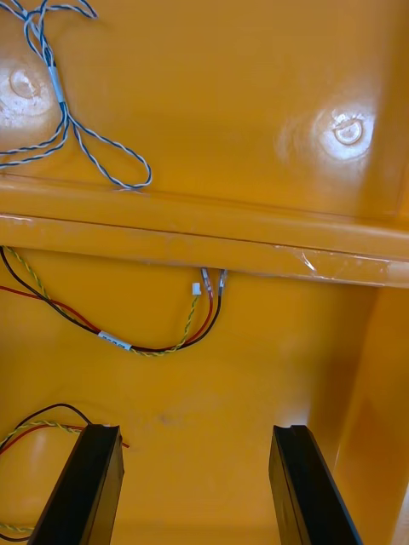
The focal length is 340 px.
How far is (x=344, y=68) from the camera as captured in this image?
21.2 cm

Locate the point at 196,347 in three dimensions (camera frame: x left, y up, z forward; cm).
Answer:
(0.1, -5.5, 24.5)

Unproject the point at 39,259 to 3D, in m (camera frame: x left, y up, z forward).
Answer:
(0.106, 0.009, 0.225)

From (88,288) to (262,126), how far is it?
15.8 centimetres

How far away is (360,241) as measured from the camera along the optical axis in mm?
170

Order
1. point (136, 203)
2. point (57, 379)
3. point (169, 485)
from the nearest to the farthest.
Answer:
point (136, 203) → point (57, 379) → point (169, 485)

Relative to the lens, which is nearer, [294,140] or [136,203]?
[136,203]

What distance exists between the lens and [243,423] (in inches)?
10.29

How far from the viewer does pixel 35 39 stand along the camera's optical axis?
0.643 ft

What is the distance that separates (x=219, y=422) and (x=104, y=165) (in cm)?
20.5

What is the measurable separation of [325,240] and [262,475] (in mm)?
210

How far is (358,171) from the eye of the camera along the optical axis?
8.95 inches

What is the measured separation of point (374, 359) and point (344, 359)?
0.069 ft

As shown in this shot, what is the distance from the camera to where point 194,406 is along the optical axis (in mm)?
255

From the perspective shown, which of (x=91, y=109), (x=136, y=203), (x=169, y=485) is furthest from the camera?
(x=169, y=485)

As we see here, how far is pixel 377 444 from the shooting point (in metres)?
0.23

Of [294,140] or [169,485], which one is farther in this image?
[169,485]

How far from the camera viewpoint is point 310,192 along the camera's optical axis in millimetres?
228

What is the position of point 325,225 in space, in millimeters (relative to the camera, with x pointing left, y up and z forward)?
(-64, 24, 168)

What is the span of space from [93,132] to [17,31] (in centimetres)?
6.9

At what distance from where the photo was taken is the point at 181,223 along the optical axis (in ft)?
0.54

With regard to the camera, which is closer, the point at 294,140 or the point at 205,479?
the point at 294,140

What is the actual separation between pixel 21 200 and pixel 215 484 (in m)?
0.26
